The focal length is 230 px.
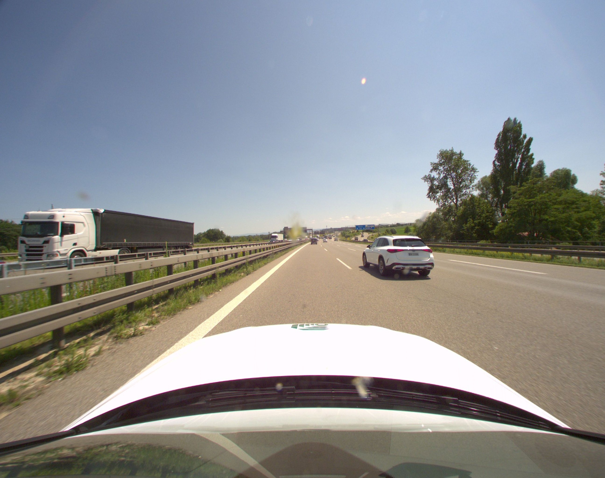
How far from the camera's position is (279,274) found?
9933mm

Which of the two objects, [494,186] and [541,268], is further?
[494,186]

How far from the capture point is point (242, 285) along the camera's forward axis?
7.62 m

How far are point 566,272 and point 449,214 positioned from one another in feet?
205

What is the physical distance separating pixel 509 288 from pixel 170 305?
9148 mm

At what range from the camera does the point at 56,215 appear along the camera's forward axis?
15813mm

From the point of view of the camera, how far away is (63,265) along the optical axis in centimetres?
572

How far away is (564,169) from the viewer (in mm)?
57769

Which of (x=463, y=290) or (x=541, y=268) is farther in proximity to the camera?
(x=541, y=268)

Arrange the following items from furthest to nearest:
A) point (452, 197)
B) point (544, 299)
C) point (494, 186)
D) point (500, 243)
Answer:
1. point (452, 197)
2. point (494, 186)
3. point (500, 243)
4. point (544, 299)

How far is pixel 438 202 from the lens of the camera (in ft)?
229

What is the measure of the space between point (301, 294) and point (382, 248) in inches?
182

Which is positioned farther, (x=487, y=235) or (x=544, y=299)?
(x=487, y=235)

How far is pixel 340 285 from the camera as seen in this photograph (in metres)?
7.51

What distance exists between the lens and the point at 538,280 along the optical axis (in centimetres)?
804

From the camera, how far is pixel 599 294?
591cm

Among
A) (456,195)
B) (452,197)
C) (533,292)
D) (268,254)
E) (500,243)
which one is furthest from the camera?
(452,197)

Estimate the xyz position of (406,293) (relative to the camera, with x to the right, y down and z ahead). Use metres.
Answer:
(2.77, 1.52, 6.29)

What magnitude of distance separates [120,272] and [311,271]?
7.77 meters

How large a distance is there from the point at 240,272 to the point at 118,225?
15.1 m

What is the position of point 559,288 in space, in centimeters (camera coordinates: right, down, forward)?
(738, 148, 662)

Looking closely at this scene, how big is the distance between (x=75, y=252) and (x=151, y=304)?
15.9m

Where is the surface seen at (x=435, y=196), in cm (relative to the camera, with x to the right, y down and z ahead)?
(3811, -1207, 6707)
